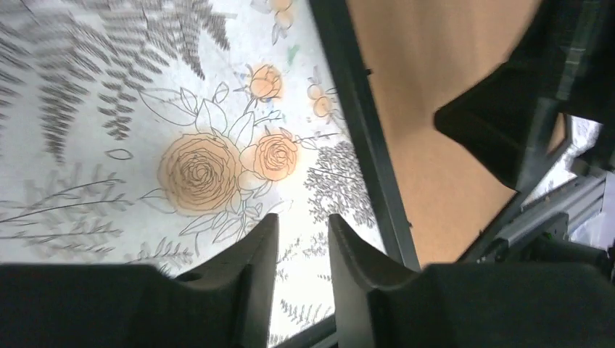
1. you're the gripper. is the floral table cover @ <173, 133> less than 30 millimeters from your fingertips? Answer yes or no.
No
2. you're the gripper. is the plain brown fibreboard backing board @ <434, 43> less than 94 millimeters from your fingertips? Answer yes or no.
No
